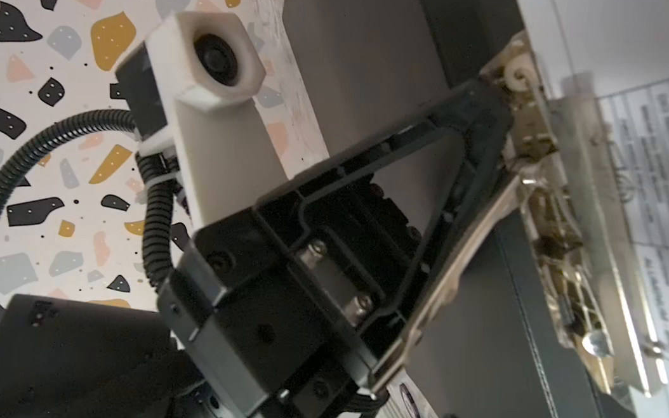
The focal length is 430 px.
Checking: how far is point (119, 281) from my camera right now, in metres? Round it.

0.57 m

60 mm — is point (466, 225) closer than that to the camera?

no

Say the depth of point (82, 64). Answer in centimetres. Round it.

51 cm

